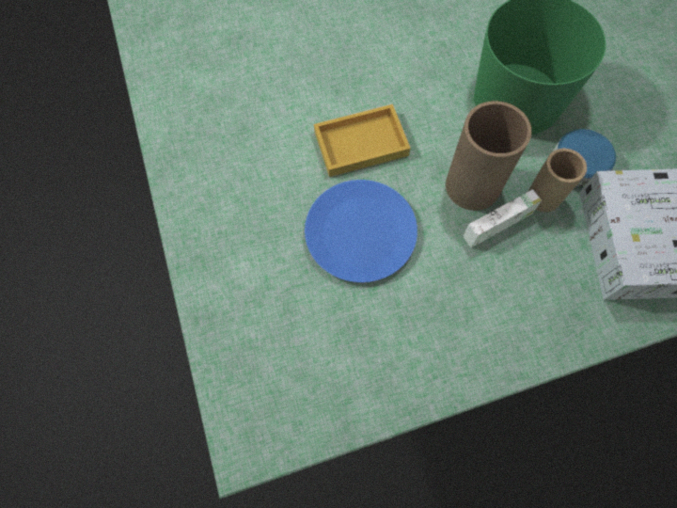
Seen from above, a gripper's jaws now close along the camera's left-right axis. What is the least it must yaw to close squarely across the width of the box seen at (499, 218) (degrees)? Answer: 63
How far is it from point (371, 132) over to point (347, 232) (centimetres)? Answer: 18
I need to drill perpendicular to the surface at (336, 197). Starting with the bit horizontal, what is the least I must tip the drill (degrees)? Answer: 70
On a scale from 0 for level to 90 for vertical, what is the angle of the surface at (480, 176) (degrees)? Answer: 90
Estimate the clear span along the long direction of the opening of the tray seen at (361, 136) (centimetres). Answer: 12
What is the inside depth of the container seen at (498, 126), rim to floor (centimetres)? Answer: 15
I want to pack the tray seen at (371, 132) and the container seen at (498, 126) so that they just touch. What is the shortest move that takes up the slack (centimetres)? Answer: 7
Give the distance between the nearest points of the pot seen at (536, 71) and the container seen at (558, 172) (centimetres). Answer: 8
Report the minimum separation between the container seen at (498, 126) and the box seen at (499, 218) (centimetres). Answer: 2
